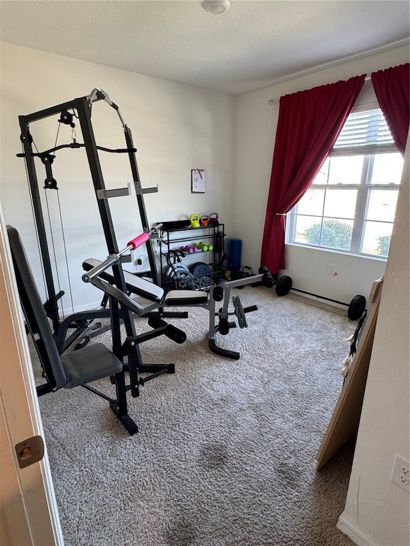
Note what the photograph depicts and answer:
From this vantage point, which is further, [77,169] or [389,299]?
[77,169]

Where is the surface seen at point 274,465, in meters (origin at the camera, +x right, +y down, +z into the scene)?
(0.36, 0.99, 1.56)

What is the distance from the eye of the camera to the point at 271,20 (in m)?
2.24

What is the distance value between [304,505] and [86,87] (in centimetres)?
373

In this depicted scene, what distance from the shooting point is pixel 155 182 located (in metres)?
3.71

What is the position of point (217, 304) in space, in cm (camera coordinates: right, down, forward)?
(15, 37, 357)

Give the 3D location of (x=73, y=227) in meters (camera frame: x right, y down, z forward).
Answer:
(-1.40, -0.49, 3.23)

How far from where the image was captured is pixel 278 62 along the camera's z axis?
120 inches

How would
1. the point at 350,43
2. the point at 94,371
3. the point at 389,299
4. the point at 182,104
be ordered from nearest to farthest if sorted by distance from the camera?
the point at 389,299, the point at 94,371, the point at 350,43, the point at 182,104

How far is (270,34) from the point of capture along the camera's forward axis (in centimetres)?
245

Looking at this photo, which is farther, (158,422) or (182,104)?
(182,104)

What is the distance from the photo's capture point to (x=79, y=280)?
3.41 metres

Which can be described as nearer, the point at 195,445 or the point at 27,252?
the point at 195,445

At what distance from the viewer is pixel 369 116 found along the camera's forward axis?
3.02 meters

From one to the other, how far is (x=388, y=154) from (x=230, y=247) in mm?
2216

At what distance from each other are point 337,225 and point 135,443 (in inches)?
119

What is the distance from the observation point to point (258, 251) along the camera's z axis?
4355 mm

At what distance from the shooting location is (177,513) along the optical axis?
1337 millimetres

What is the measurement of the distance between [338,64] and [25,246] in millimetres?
3632

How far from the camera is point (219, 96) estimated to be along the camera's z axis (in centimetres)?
405

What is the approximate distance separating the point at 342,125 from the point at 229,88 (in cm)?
157

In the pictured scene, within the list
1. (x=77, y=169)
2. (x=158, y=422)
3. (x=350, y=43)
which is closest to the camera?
(x=158, y=422)

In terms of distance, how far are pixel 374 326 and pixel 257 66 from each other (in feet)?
10.1
